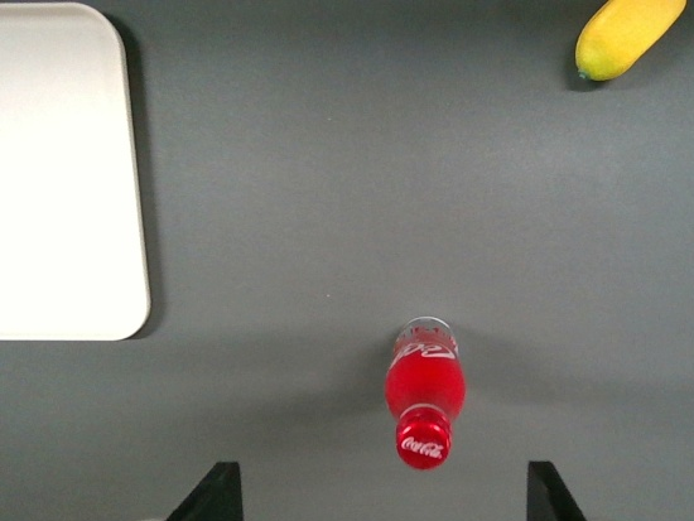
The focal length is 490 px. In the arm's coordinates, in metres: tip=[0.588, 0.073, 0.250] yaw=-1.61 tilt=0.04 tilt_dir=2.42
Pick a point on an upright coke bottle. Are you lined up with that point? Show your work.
Upright coke bottle: pixel (427, 403)
Spot straight below the gripper: (402, 341)
Error right in the picture ≈ 0.016 m
Error up in the picture ≈ -0.013 m
Picture right, in the arm's axes = (cos(yaw), sin(yaw)) = (cos(-1.61), sin(-1.61)) = (-0.039, -0.999)
Picture up, in the arm's axes = (-sin(yaw), cos(yaw)) = (0.999, -0.039)
Move = error right × picture right + error up × picture up = 0.016 × (-0.039, -0.999) + (-0.013) × (0.999, -0.039) = (-0.014, -0.015) m
Goal = tip + move = (0.588, 0.073) + (-0.014, -0.015) = (0.574, 0.058) m
Length of the move = √((-0.014)² + (-0.015)²) = 0.021 m
Lined up (within 0.02 m)? 0.021 ≥ 0.02, so no
